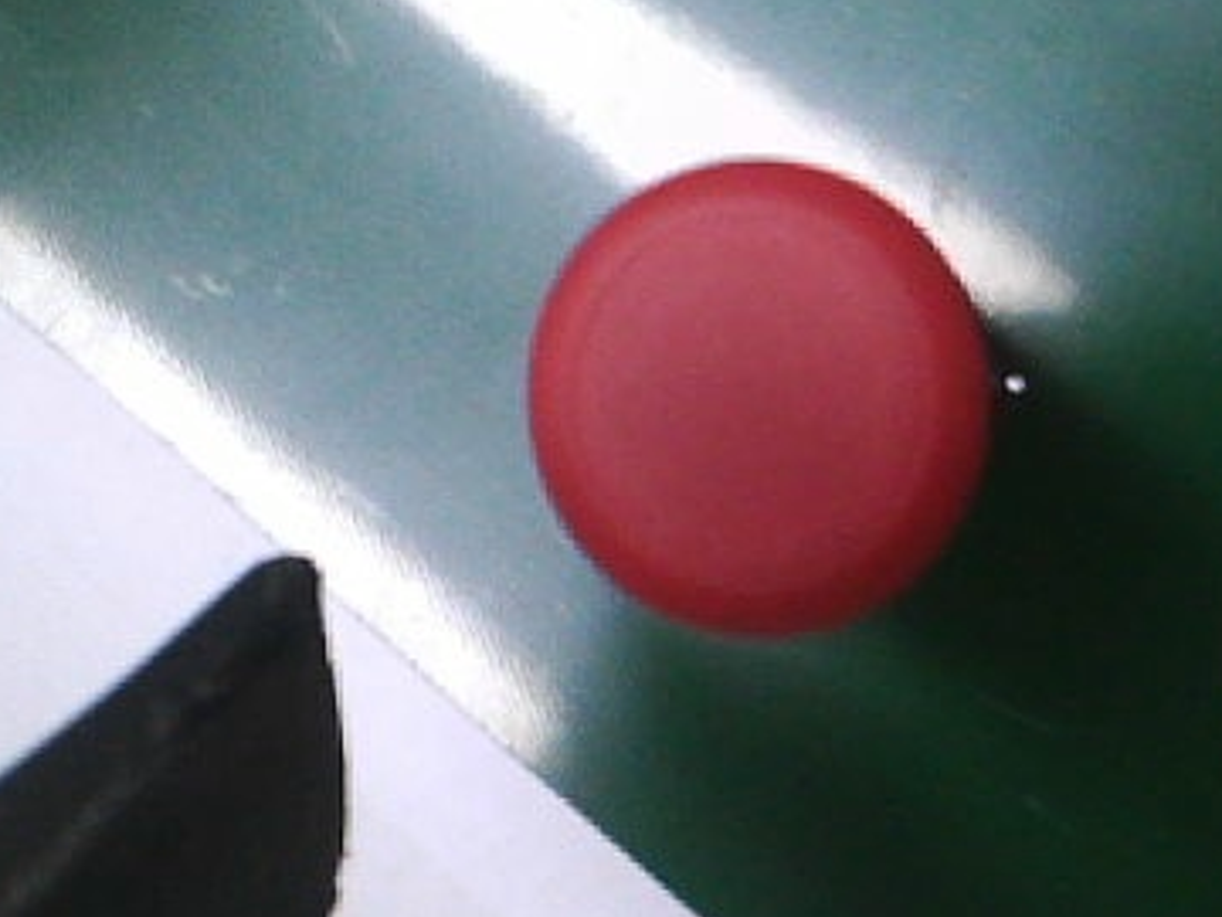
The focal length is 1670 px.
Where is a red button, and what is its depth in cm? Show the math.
Position in the image: (758, 361)
Opposite edges: (760, 164), (760, 633)
Size in pixels = 633 - 164 = 469 px
Real size ≈ 3.8 cm
Depth = focal length × real size / size in pixels = 1670 × 3.8 / 469 = 13.5 cm
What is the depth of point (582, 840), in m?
0.276
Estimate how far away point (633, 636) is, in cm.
20.7
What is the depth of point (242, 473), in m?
0.215
